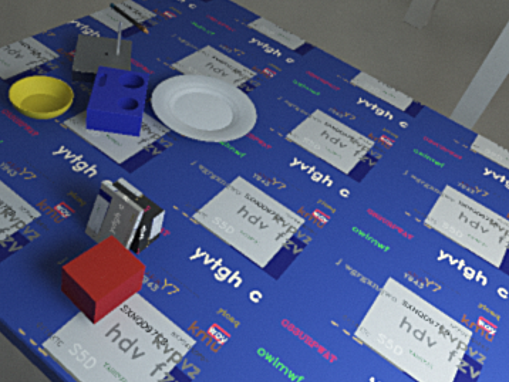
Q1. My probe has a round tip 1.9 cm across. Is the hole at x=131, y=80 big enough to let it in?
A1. Yes

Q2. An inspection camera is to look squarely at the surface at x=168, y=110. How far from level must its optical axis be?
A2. Approximately 74°

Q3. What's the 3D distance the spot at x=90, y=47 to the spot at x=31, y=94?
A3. Approximately 14.8 cm

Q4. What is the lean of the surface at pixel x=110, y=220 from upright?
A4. Approximately 17°

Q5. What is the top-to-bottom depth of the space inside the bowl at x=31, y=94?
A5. Approximately 2.3 cm

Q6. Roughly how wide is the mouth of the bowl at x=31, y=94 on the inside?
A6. Approximately 8.7 cm

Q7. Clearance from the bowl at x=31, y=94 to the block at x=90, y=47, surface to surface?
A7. Approximately 4.3 cm

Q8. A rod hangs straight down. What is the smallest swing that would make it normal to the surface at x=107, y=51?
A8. Approximately 0°

